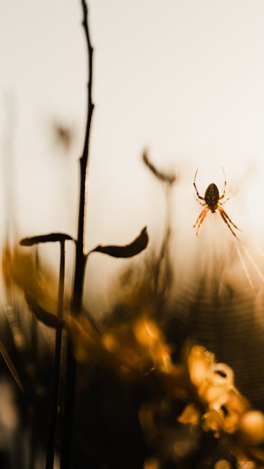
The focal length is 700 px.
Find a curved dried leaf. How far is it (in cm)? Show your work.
Position in the image: (126, 248)
Opposite edges: (89, 253), (148, 241)
Size in pixels = √((148 - 89)² + (253 - 241)²) = 60 px
Physical size ≈ 2.1 cm
Depth = focal length · physical size / size in pixels = 700 · 2.1 / 60 = 24.5 cm
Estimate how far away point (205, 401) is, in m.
0.255
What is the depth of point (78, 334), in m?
0.231
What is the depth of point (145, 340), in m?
0.257
